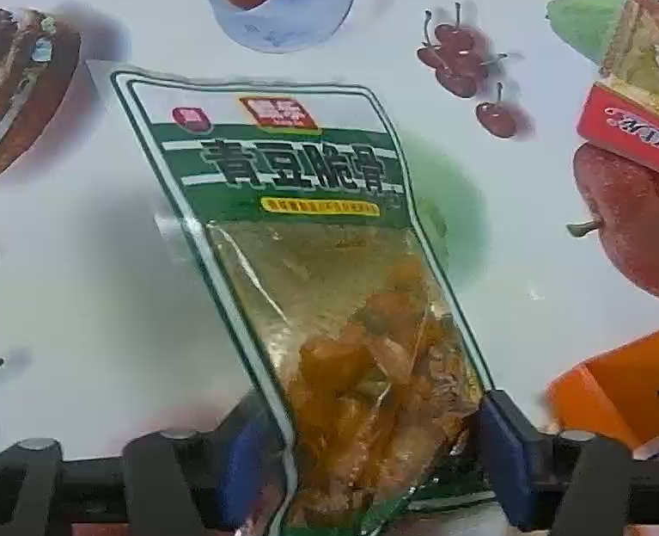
Prompt: If you measured from the camera, how much farther would pixel (559,401) be than pixel (448,387)? Give it in cm. Digits only.
Response: 4.3

Prompt: If you measured straight from pixel (178,10) to pixel (174,36) with a ruler, what would you get? Give it in cm. Digits only.
Response: 1.7

Prompt: farther from camera: pixel (174,36) or pixel (192,452)?
Response: pixel (174,36)

Prompt: Find the difference in distance from the camera, pixel (178,10) versus pixel (479,256). Give it in cm. Digits only.
Response: 3.6

